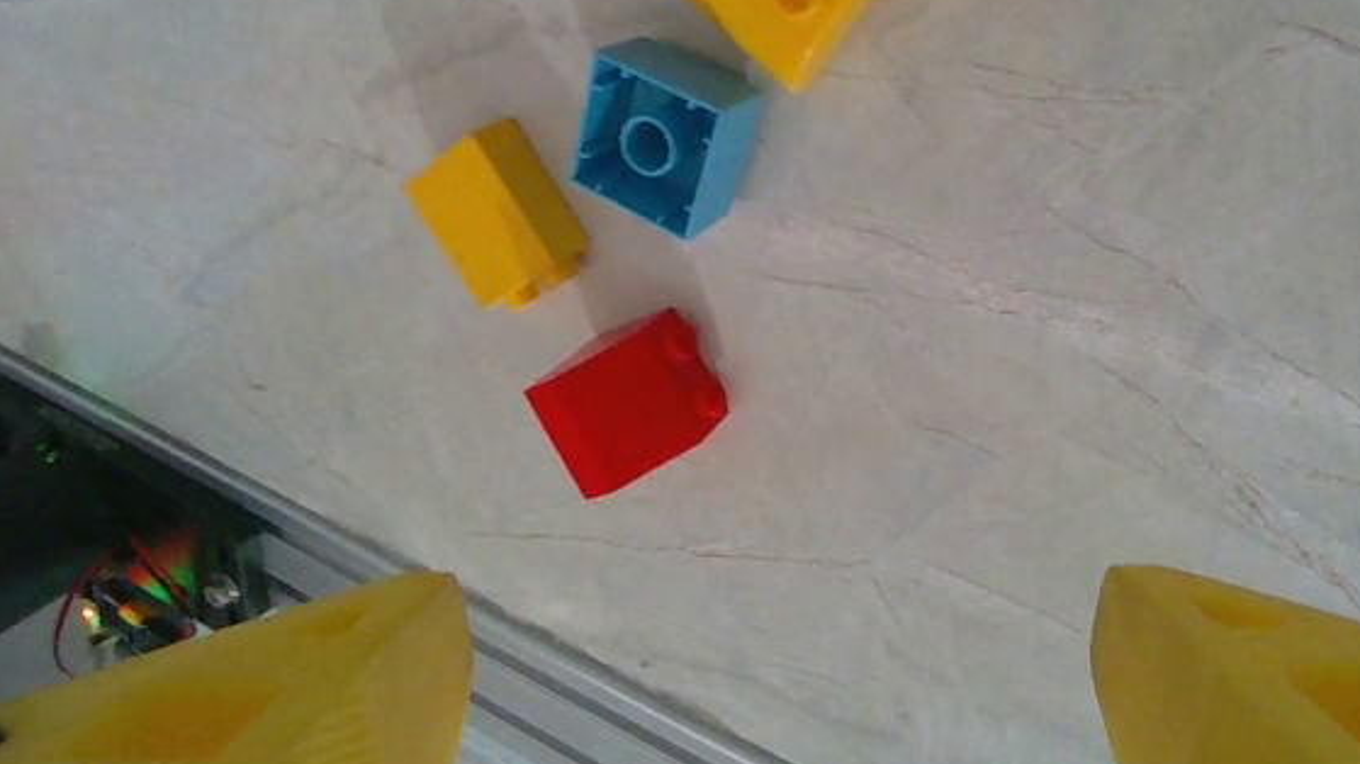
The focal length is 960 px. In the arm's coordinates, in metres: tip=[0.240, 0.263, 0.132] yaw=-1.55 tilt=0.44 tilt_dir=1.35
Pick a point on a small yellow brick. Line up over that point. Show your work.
Small yellow brick: at (490, 200)
Going straight down, the gripper lands at: (1021, 241)
Gap right in the image: about -0.125 m
Gap up in the image: about -0.002 m
Image right, in the arm's axes = (cos(yaw), sin(yaw)) = (cos(-1.55), sin(-1.55)) = (0.021, -1.000)
Image up, in the arm's axes = (-sin(yaw), cos(yaw)) = (1.000, 0.021)
Move = gap right * image right + gap up * image up = -0.125 * (0.021, -1.000) + (-0.002) * (1.000, 0.021) = (-0.005, 0.125) m
Target = tip + move = (0.240, 0.263) + (-0.005, 0.125) = (0.235, 0.388) m
Length of the move = sqrt((-0.005)^2 + 0.125^2) = 0.125 m
Lined up before moving (within 0.02 m)? 0.125 >= 0.02, so no
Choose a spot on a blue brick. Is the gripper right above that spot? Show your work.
Blue brick: at (667, 135)
Going straight down, the gripper lands at: (1021, 241)
Gap right in the image: about -0.071 m
Gap up in the image: about 0.020 m
Image right, in the arm's axes = (cos(yaw), sin(yaw)) = (cos(-1.55), sin(-1.55)) = (0.021, -1.000)
Image up, in the arm's axes = (-sin(yaw), cos(yaw)) = (1.000, 0.021)
Move = gap right * image right + gap up * image up = -0.071 * (0.021, -1.000) + 0.020 * (1.000, 0.021) = (0.019, 0.071) m
Target = tip + move = (0.240, 0.263) + (0.019, 0.071) = (0.259, 0.334) m
Length of the move = sqrt(0.019^2 + 0.071^2) = 0.073 m
Lined up (within 0.02 m)? 0.073 >= 0.02, so no
